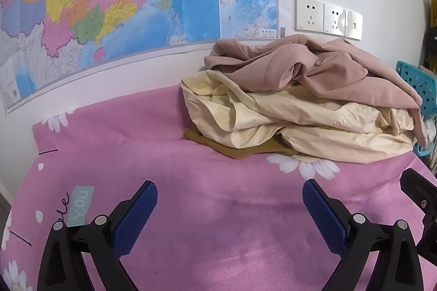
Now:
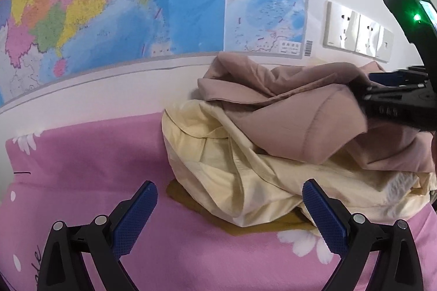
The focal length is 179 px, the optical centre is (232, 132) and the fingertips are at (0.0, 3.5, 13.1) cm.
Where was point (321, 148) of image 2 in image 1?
[275, 75]
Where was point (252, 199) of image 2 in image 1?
[242, 117]
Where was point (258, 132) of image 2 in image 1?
[240, 77]
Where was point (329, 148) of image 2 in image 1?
[280, 73]
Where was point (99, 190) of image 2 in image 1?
[128, 147]
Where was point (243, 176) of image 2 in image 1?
[236, 105]
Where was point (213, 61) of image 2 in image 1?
[214, 46]
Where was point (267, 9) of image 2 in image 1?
[248, 8]
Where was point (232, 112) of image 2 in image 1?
[227, 73]
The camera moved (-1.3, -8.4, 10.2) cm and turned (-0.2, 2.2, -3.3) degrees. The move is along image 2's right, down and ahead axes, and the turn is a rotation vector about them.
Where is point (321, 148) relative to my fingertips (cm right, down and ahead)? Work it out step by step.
Match in image 1: (275, 75)
Lens distortion: too large to triangulate
Estimated depth ~ 13.5 cm
Right of the camera ~ 7.5 cm
Down from the camera ~ 1.4 cm
Offset = (right, down, depth) - fingertips = (7.5, 1.4, 13.5) - (0.0, 3.5, 13.1) = (7.5, -2.1, 0.4) cm
Is that point where the fingertips would close? no
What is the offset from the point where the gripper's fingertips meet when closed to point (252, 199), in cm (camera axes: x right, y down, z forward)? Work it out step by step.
Match in image 1: (242, 117)
Lens distortion: small
Without the rotation = (242, 117) rotated by (0.2, -2.2, 3.3) degrees = (236, 117)
Shift in y = 117 - 199 = -82 px
Pixels from centre = 117 - 132 = -15 px
Depth = (focal length * move down - pixels from centre * move ahead) / shift = (179 * (-8.4) - (-15) * 10.2) / (-82) = (-1503.6 - (-153)) / (-82) = -1350.6 / (-82) = 16.5 cm
Right of the camera ~ 2.0 cm
Down from the camera ~ 6.6 cm
Offset = (right, down, depth) - fingertips = (2.0, 6.6, 16.5) - (0.0, 3.5, 13.1) = (2.0, 3.1, 3.4) cm
Is that point where the fingertips would close? no
